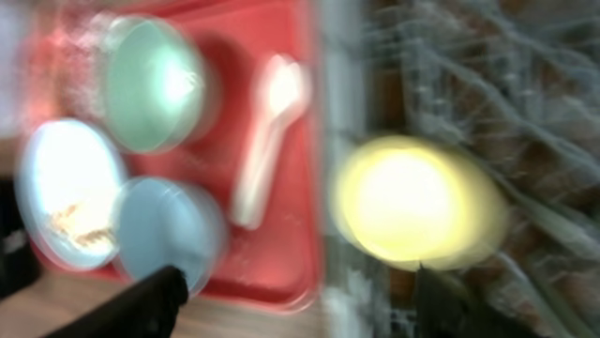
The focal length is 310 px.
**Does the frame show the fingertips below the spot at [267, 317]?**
No.

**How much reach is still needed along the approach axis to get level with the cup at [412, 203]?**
Approx. 4.6 cm.

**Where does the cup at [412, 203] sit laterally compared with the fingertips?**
Roughly 5.2 cm right.

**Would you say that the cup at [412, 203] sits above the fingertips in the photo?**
Yes.

